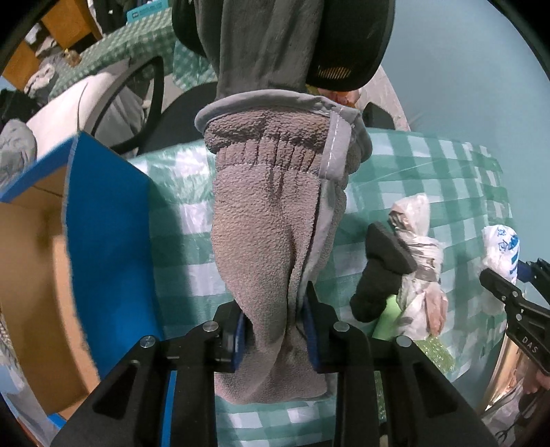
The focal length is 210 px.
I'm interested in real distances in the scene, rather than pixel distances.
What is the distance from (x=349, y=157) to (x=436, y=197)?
0.22m

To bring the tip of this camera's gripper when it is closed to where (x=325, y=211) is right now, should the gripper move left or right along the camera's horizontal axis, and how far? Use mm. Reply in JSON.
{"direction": "right", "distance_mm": 22}

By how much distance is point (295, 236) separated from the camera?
0.09 metres

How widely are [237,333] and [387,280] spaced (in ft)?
0.49

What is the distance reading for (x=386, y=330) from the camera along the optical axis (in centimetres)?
18.4

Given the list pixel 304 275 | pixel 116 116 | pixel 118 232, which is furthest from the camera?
pixel 116 116

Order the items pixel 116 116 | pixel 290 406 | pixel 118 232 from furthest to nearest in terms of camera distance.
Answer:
1. pixel 116 116
2. pixel 290 406
3. pixel 118 232

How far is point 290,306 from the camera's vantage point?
0.306ft

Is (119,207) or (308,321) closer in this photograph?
(308,321)

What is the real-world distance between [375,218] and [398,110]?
0.64 m

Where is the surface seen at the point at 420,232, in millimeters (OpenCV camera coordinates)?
(143, 1, 171)

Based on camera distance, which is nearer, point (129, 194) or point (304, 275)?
point (304, 275)

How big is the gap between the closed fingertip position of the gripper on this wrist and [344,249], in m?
0.10

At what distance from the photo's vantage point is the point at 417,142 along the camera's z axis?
0.719 feet

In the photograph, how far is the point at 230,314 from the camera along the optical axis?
0.08m

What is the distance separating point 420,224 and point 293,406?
0.24m

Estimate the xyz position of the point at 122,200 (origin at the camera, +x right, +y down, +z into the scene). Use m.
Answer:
(-0.114, -0.024, 0.127)

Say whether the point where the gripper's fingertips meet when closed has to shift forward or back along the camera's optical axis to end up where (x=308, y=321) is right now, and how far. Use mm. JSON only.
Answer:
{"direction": "back", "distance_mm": 46}

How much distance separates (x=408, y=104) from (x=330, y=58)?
0.40 m

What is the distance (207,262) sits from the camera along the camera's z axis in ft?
0.64

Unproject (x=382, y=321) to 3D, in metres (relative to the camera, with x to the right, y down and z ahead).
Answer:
(0.115, 0.095, 0.189)

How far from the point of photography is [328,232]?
9.1 centimetres

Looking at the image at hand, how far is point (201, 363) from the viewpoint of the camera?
5.5 cm

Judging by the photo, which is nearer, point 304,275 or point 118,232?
point 304,275

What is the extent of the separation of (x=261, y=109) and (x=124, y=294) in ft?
0.47

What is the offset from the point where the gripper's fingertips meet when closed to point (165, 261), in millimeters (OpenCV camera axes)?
(-110, -5, 61)

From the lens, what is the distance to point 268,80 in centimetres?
38.3
